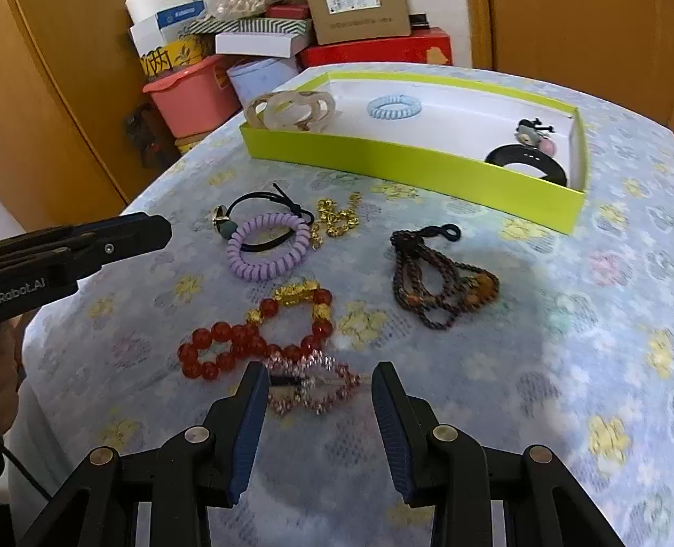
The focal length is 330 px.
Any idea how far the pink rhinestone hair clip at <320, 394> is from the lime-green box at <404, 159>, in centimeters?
approximately 15.3cm
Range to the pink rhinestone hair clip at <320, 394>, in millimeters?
approximately 136mm
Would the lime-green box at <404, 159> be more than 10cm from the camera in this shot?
yes
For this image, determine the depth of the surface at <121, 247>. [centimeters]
approximately 13.6cm
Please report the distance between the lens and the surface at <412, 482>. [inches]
approximately 2.5in
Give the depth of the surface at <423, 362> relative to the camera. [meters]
approximately 0.139m
